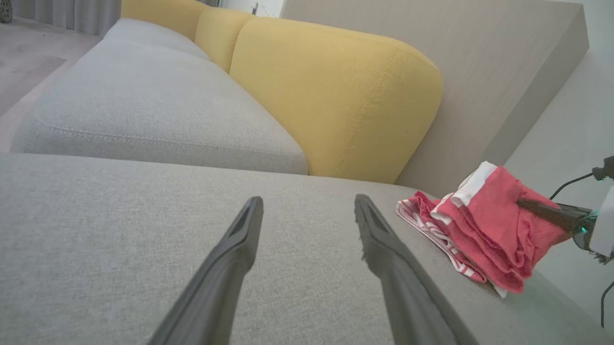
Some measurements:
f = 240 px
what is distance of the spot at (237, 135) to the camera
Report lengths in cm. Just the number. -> 51.8
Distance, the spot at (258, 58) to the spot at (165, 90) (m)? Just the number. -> 0.613
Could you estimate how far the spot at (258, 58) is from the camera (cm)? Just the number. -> 103.4
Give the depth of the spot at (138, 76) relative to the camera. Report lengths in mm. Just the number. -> 565
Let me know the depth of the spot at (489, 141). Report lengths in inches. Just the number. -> 24.1
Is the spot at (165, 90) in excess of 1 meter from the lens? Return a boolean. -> False
